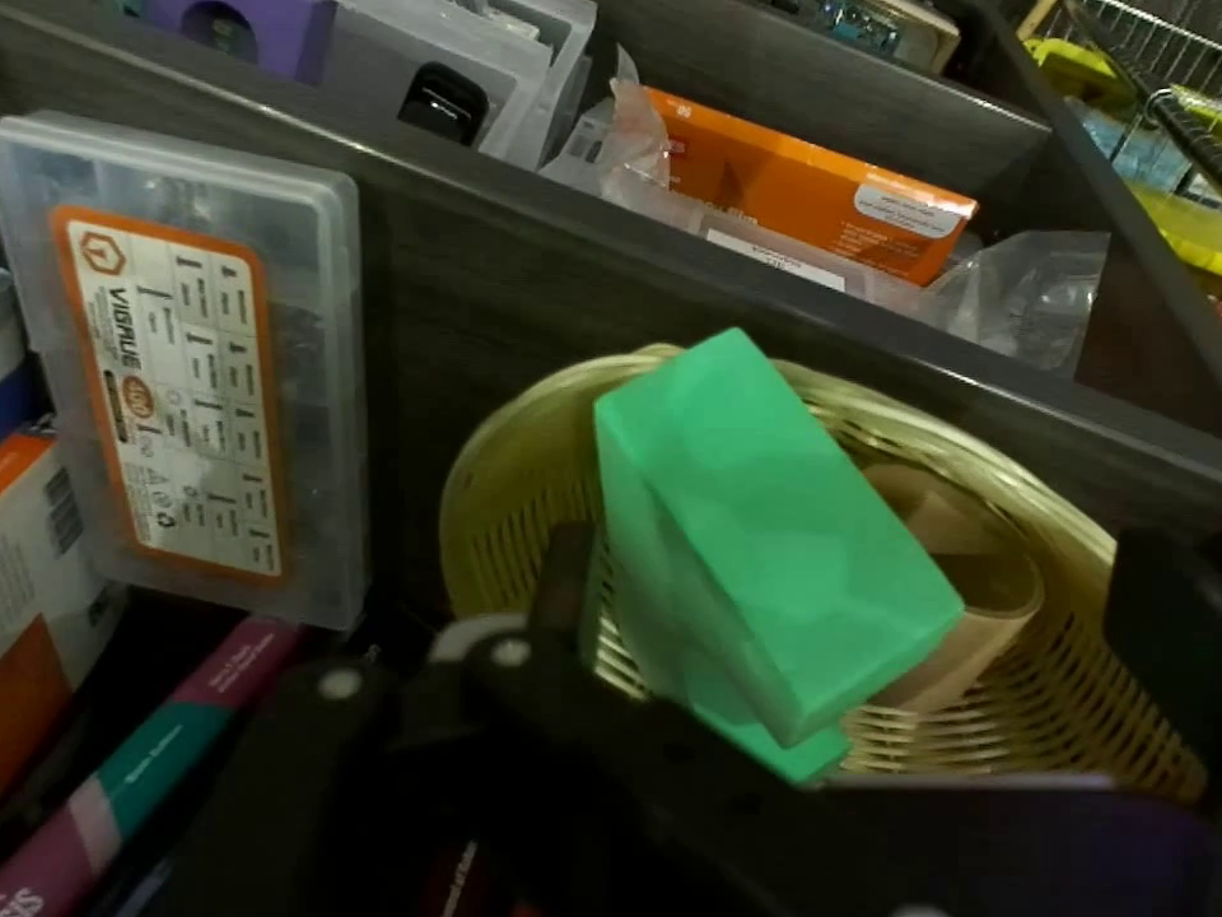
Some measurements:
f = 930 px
### Before I do anything, I need to know how wide the green block @ 788,600 is. Give it in millimetres. Leave out the unit.
77

### If I'm looking through this camera, how far away is the wicker basket? Give it in millimetres. Leave out the unit.
310

### Checking: how far is the green block @ 788,600 from my camera right now? Give it in millimetres. Leave out the unit.
169

